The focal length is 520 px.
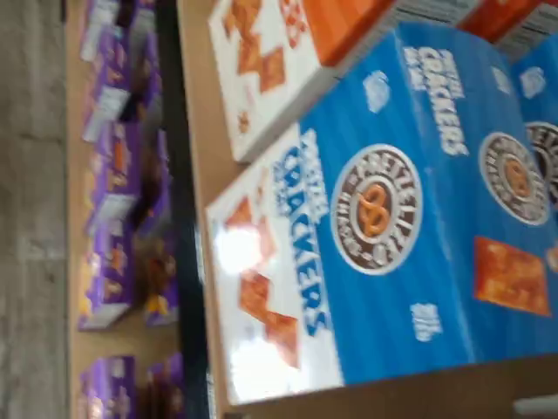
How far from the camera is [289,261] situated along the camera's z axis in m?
0.286

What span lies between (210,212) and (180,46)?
0.619ft

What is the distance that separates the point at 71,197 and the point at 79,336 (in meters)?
0.272

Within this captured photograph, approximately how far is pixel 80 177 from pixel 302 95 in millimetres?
826

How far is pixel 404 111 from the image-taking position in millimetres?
221

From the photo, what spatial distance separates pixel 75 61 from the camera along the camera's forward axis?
3.877ft

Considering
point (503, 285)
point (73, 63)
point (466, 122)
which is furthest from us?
point (73, 63)

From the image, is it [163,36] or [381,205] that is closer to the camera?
[381,205]

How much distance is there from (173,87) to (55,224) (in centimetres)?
69.1

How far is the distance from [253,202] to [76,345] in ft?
2.386

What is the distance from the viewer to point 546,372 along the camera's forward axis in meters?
0.496

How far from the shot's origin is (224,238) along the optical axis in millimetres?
362

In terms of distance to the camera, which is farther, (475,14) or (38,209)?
(38,209)

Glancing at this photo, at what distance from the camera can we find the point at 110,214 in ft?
3.021

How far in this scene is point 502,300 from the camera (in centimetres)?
19.0

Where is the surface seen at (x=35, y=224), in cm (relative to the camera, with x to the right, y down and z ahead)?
(-49.3, 1.1, 103.9)

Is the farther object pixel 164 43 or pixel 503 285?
pixel 164 43

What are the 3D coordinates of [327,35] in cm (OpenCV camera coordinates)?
(2.4, -10.8, 31.1)

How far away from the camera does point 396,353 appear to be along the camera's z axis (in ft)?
0.699

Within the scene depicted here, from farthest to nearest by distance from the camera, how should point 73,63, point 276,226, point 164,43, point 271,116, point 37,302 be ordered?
point 73,63, point 37,302, point 164,43, point 271,116, point 276,226

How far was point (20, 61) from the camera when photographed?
1.164 m

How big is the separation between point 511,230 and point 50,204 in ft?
3.378

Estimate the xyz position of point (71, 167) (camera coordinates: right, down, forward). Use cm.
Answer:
(-43.0, -10.3, 105.7)
